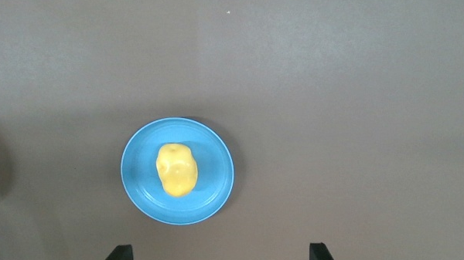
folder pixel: No folder visible
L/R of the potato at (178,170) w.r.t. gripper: left
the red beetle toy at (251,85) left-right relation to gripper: Red beetle toy not visible
